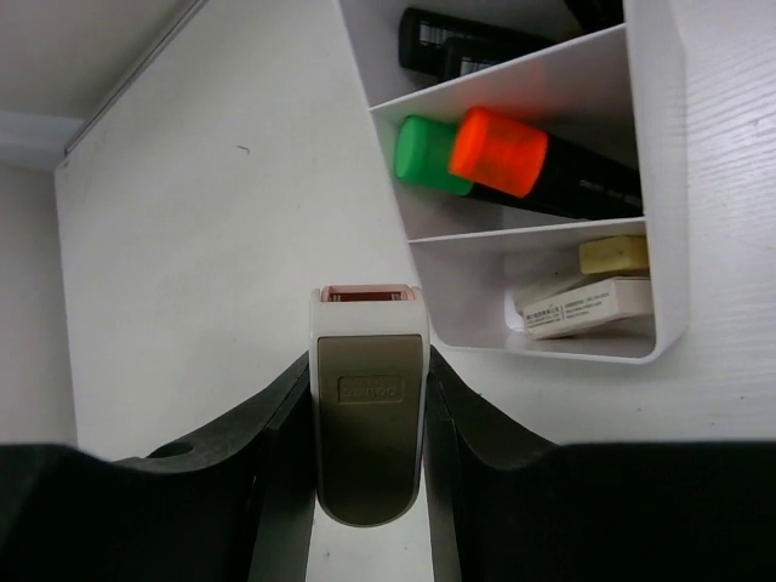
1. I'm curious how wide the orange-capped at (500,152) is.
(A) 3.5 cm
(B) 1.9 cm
A
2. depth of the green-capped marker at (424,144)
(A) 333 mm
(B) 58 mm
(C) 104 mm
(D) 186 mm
D
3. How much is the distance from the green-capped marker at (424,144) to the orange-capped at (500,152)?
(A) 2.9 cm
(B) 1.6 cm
A
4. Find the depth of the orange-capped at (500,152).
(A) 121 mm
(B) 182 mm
B
